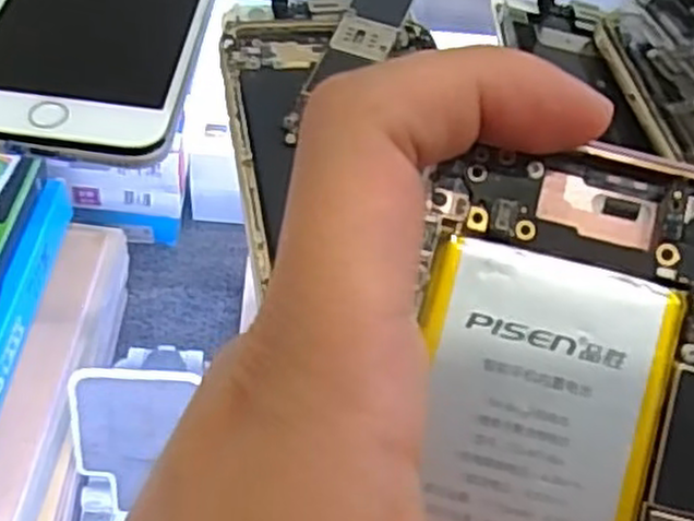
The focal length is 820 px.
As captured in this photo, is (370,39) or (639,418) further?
(370,39)

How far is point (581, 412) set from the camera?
12.6cm

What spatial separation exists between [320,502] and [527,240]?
0.181 ft

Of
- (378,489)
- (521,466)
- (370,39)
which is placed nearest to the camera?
(378,489)

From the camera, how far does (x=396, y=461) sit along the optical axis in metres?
0.096

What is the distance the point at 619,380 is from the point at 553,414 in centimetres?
1.1

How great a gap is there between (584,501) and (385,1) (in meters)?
0.175

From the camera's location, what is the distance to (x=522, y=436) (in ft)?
0.411

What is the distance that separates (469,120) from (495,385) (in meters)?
0.041

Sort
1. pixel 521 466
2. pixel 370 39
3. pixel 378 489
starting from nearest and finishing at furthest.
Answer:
pixel 378 489 < pixel 521 466 < pixel 370 39

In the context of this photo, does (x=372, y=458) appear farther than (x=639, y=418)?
No

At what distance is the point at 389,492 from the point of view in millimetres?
95

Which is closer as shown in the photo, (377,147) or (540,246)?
(377,147)

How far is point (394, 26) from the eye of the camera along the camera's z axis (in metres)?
0.246

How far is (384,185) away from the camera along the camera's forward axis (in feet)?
0.339

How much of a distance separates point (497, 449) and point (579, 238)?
0.113ft

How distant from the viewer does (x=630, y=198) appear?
130mm

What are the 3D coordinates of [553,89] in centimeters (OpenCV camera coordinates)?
(2.9, -2.4, 11.3)

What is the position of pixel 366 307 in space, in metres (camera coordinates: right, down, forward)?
(0.002, 0.006, 0.099)

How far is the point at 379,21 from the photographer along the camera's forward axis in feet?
0.809

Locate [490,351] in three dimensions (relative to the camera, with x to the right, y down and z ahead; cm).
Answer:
(2.2, 1.4, 12.5)

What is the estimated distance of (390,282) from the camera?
0.102 m

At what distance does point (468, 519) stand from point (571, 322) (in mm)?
33
